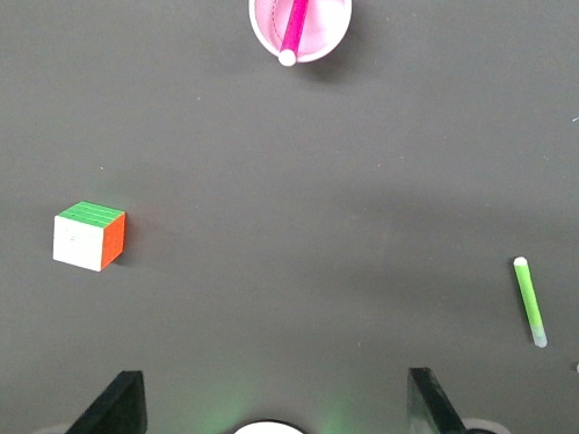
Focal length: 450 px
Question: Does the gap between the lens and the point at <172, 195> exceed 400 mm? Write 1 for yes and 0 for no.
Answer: 1

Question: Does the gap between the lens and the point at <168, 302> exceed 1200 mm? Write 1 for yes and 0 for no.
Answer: 0

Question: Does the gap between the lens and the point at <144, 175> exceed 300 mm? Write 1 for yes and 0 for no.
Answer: 1

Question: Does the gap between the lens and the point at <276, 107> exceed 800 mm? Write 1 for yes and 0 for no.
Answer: 0

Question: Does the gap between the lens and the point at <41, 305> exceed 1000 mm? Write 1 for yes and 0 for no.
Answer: 0

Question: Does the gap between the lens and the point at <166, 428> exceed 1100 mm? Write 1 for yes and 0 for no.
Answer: 0

